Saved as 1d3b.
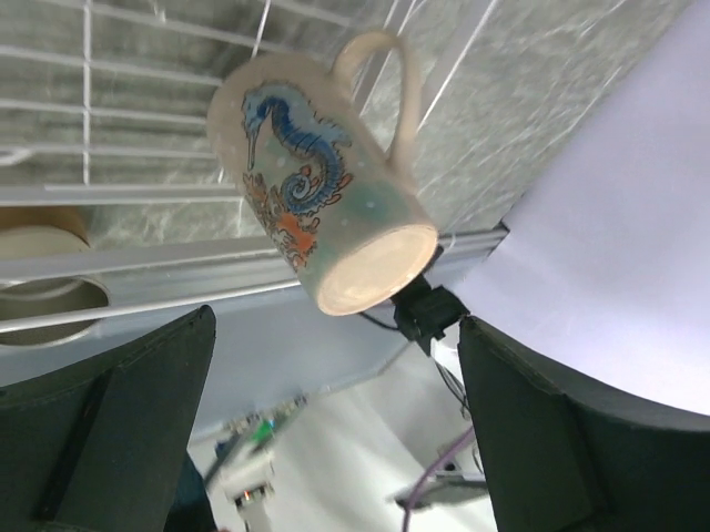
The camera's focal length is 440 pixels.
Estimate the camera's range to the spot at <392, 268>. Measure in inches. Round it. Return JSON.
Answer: {"answer_in": 9}
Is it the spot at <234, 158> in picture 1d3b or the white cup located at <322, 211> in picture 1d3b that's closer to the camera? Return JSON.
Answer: {"answer": "white cup located at <322, 211> in picture 1d3b"}
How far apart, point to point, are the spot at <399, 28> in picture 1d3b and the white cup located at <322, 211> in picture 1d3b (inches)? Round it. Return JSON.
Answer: {"answer_in": 9}
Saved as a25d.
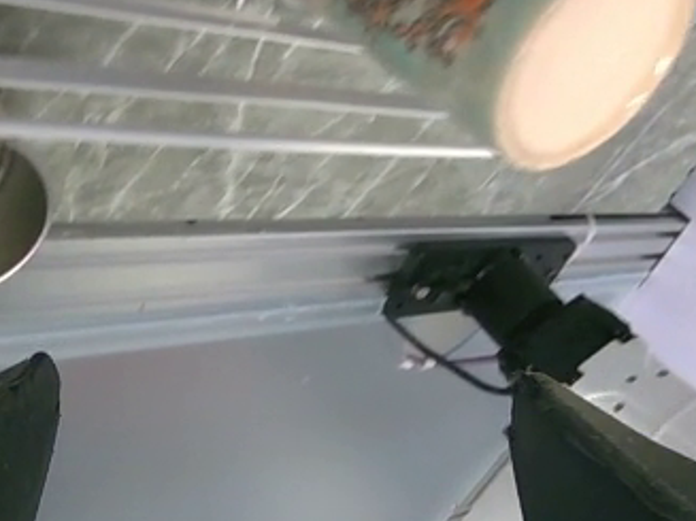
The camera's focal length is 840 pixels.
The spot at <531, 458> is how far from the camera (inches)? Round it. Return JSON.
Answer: {"answer_in": 6}
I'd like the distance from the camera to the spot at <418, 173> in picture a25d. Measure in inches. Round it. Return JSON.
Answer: {"answer_in": 22}
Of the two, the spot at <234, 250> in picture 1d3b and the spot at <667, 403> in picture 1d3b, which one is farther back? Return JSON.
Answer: {"answer": "spot at <667, 403> in picture 1d3b"}
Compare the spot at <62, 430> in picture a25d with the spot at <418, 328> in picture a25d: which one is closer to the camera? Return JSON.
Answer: {"answer": "spot at <62, 430> in picture a25d"}
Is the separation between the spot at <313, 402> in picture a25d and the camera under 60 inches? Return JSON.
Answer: {"answer": true}
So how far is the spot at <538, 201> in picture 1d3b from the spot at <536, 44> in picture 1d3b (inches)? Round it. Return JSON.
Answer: {"answer_in": 15}
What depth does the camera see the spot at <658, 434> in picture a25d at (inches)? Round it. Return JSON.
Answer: {"answer_in": 20}
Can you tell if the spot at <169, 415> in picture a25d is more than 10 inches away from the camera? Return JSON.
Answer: {"answer": true}
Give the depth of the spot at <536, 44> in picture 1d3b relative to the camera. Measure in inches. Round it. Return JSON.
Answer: {"answer_in": 18}
